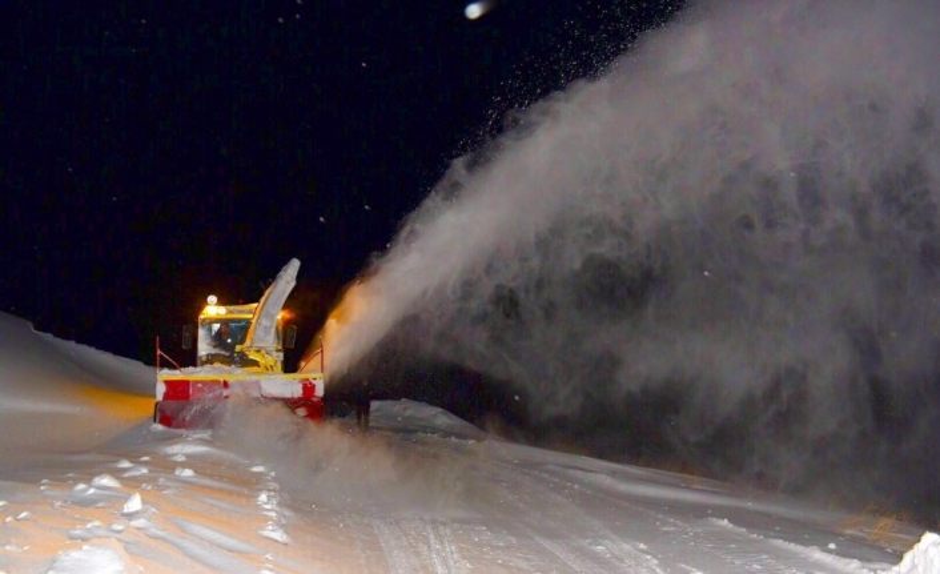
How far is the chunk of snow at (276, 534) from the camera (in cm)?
764.5
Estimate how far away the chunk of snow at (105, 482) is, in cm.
841.4
